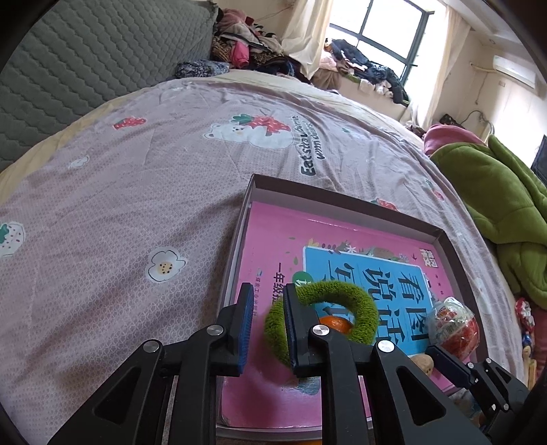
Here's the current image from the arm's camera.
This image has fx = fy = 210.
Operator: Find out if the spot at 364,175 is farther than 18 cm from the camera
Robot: Yes.
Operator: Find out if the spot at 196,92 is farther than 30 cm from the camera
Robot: Yes.
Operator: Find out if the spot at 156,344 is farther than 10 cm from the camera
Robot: No.
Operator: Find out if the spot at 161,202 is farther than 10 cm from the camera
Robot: Yes.
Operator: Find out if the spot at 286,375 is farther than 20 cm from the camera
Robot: No.
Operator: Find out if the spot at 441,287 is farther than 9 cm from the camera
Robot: Yes.
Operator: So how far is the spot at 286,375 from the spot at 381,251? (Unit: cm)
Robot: 17 cm.
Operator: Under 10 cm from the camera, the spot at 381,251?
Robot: No.
